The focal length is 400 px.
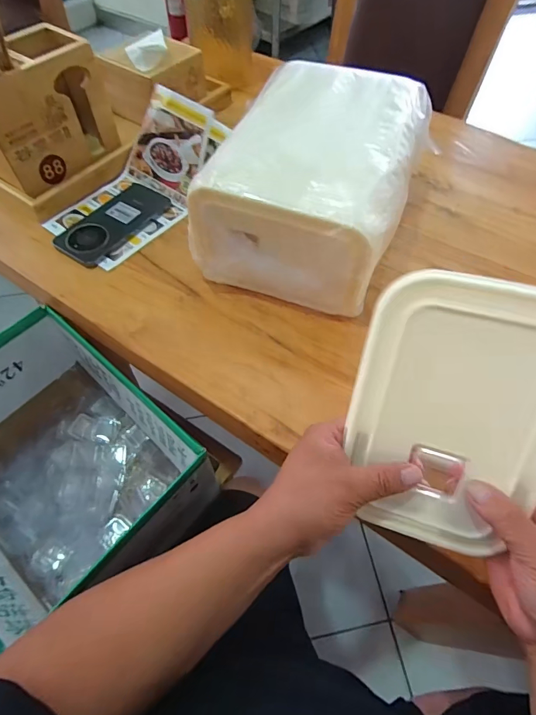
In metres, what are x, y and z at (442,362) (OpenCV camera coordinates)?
(0.115, 0.003, 0.264)

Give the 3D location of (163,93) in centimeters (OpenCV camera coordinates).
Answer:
(-14.4, -36.5, 55.2)

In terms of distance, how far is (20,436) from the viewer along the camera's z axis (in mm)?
619

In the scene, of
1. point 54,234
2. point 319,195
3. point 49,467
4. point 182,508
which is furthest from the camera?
point 49,467

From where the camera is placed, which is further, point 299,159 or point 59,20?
point 59,20

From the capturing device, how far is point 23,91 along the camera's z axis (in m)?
0.480

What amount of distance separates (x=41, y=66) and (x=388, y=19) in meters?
0.969

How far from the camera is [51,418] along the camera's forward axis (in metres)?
0.650

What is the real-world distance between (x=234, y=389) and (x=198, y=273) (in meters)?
0.172

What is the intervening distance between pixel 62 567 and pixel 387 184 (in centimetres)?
61.6

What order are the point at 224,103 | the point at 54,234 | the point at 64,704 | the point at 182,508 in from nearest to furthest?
the point at 64,704
the point at 182,508
the point at 54,234
the point at 224,103

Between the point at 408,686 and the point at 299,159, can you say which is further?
the point at 408,686

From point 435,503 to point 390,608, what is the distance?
853mm

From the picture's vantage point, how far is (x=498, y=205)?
0.591m

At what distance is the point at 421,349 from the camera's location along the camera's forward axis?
0.867 ft

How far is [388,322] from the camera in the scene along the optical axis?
26.3 centimetres

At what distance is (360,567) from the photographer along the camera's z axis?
1008mm

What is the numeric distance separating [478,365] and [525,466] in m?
0.076

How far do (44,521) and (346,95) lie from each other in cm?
69.1

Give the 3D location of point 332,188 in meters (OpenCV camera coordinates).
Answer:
(0.062, -0.164, 0.386)

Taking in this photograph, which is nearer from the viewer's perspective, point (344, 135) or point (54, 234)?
point (344, 135)

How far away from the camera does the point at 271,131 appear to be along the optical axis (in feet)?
1.426

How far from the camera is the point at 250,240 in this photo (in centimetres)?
42.8
